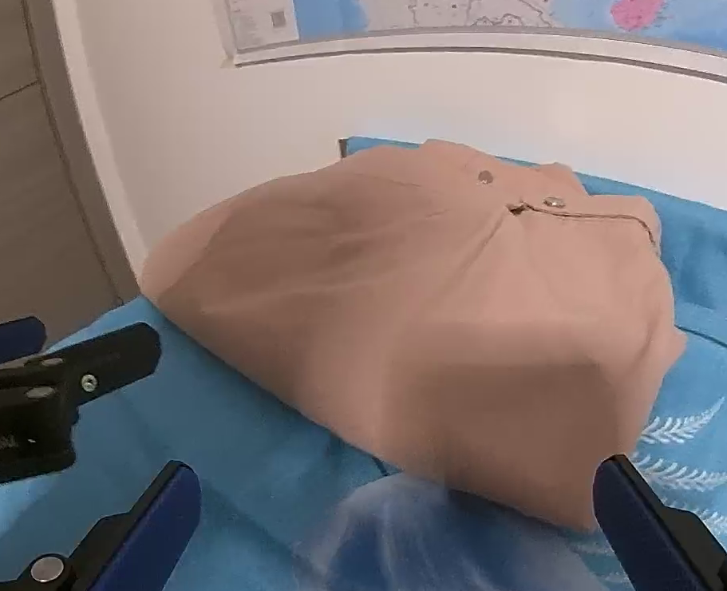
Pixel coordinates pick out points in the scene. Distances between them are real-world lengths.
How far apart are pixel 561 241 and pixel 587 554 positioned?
0.17 meters

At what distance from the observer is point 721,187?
0.24 metres

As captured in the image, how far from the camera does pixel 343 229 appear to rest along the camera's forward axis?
0.31 metres

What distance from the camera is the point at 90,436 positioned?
0.25 m

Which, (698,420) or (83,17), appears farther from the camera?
(83,17)

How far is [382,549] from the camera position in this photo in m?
0.17

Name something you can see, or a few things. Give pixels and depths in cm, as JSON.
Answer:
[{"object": "folded salmon-pink shirt", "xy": [434, 323], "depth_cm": 22.7}]

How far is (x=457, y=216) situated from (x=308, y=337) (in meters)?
0.12

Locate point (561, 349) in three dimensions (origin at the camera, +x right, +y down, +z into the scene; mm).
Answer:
(84, 22, 198)

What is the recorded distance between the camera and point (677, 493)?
15.8cm

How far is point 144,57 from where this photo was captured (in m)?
0.69

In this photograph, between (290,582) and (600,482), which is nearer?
(600,482)

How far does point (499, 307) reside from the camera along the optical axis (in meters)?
0.23

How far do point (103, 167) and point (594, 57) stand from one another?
105.5 cm

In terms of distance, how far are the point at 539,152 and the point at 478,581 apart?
0.29 meters

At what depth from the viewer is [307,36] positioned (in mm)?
440

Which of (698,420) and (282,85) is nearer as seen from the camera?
(698,420)

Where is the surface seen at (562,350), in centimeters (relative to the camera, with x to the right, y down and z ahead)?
(8.4, 2.3, 19.7)
